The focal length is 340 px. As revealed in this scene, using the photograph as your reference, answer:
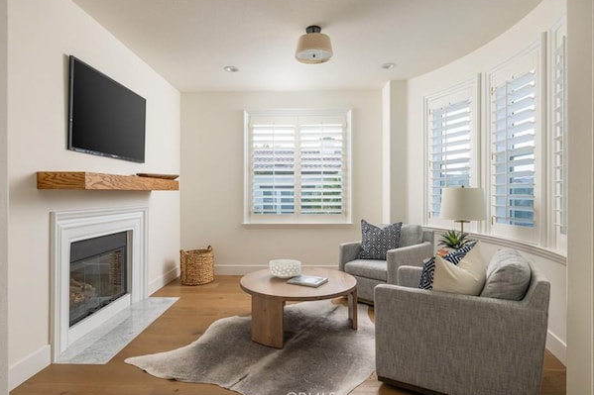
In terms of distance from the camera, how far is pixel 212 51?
3487mm

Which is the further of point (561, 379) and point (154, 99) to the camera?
point (154, 99)

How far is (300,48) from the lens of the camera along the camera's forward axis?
2.86 metres

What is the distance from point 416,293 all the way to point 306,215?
10.0 feet

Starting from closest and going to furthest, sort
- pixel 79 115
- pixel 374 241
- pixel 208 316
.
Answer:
pixel 79 115
pixel 208 316
pixel 374 241

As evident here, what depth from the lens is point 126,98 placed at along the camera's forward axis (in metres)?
3.32

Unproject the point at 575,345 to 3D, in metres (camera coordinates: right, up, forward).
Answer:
(1.40, -0.74, 1.73)

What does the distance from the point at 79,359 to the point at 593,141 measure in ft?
11.0

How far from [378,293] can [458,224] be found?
7.19ft

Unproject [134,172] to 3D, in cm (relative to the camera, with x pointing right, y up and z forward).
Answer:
(-175, 27, 360)

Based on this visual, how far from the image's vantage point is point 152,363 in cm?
238

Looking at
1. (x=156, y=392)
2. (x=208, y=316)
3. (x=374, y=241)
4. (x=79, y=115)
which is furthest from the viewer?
(x=374, y=241)

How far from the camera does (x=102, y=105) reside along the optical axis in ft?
9.65

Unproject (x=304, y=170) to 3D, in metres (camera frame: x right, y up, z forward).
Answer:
(0.11, 0.39, 4.94)

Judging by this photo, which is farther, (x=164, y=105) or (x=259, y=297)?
(x=164, y=105)

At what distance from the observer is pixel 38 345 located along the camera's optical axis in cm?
229

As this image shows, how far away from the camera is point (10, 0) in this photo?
6.63ft

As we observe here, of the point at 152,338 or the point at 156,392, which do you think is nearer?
the point at 156,392

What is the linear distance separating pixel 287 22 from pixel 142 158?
6.93 feet

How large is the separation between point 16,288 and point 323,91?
415cm

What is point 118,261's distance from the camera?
348 centimetres

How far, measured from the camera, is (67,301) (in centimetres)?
256

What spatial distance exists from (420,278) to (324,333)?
1078mm
